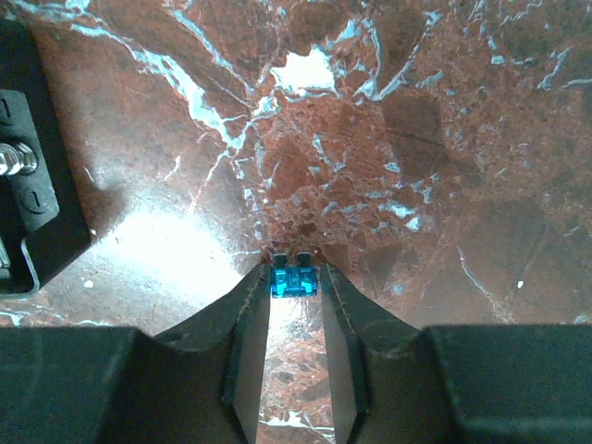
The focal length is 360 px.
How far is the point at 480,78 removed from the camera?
0.124 metres

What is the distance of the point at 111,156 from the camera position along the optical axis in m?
0.133

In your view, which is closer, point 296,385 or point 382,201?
point 382,201

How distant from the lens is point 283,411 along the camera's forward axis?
0.590ft

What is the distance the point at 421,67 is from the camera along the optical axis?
0.403 feet

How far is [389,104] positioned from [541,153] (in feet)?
0.201

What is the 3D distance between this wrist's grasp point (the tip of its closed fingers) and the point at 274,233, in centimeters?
1.6

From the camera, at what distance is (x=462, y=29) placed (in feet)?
0.389

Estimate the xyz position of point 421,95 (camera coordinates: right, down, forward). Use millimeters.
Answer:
(43, -45, 126)

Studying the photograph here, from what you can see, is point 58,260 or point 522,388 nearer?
point 522,388

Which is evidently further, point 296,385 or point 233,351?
point 296,385

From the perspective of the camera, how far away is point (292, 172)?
13.6cm

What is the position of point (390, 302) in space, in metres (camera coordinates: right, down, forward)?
(0.040, 0.034, 0.157)

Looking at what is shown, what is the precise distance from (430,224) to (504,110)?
4.8 cm

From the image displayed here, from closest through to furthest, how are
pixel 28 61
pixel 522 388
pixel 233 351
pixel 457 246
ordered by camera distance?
pixel 522 388 → pixel 233 351 → pixel 28 61 → pixel 457 246

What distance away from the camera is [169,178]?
0.446 ft

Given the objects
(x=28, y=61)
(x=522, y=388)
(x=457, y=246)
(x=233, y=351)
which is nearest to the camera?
(x=522, y=388)

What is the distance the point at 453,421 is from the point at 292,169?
11.3 cm

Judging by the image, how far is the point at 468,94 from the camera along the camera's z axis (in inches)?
4.97

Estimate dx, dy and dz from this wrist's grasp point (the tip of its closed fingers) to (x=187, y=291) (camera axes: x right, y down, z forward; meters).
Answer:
(-0.042, 0.010, 0.005)

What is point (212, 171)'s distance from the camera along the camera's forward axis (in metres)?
0.135

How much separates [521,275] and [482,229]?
0.030 meters

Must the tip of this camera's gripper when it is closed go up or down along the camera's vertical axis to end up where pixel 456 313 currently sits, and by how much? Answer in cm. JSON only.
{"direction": "down", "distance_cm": 2.1}

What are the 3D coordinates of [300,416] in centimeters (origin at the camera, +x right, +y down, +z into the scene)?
(0.1, 9.6, 18.2)

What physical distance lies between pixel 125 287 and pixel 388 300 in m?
0.112

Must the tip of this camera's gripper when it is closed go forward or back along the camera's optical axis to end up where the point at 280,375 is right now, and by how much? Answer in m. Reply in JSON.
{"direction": "forward", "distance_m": 0.022}

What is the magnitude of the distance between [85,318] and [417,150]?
156 mm
